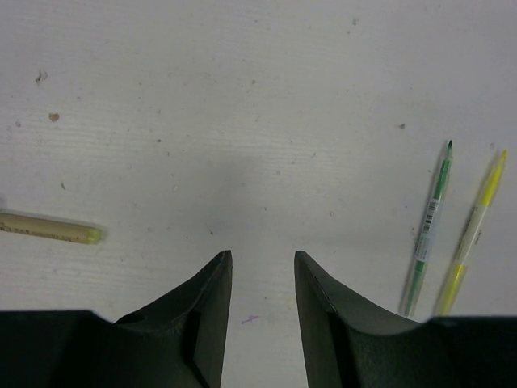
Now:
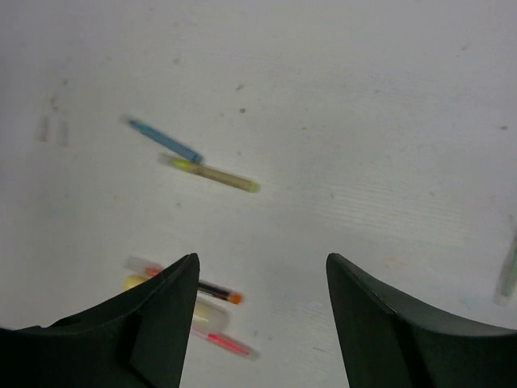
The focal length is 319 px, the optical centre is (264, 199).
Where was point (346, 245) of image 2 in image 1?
[237, 292]
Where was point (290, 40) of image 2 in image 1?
out of view
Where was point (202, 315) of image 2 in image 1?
out of view
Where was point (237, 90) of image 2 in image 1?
[36, 83]
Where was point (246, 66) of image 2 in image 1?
[44, 41]
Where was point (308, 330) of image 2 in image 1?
out of view
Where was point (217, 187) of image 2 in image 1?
[36, 241]
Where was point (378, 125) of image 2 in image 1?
[259, 130]
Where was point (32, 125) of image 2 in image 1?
out of view
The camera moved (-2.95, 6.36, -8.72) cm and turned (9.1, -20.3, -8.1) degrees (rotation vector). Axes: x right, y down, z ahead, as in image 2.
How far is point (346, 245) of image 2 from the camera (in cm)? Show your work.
Same point in image 1: (237, 292)
Lens distortion: small
With the camera's turn undone = (237, 292) rotated by (-9.1, 20.3, 8.1) degrees = (336, 357)
Parallax in y = 357 - 245 = 112 px
Pixels from centre = 357 - 199 = 158 px
Depth = (focal length * move down - pixels from centre * move ahead) / parallax = (319 * 6.36 - 158 * (-8.72)) / 112 = (2028.84 - (-1377.76)) / 112 = 3406.6 / 112 = 30.4 cm
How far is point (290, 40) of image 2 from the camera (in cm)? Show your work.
Same point in image 1: out of view, so can't triangulate
Estimated depth ~ 33.7 cm
